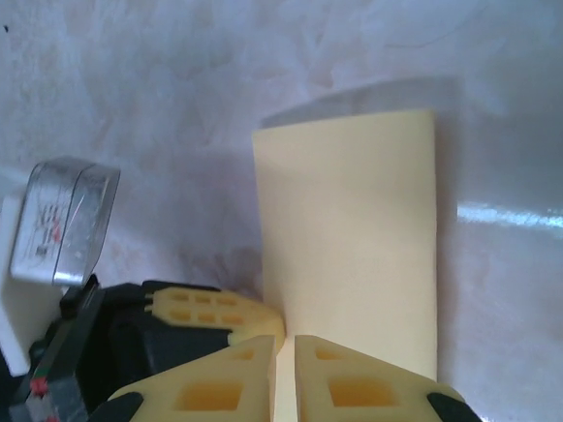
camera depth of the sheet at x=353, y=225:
157 millimetres
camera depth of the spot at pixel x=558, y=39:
113 millimetres
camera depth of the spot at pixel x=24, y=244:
122 millimetres
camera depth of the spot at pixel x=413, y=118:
138 millimetres
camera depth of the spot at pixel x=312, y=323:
177 millimetres
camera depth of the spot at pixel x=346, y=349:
80 millimetres
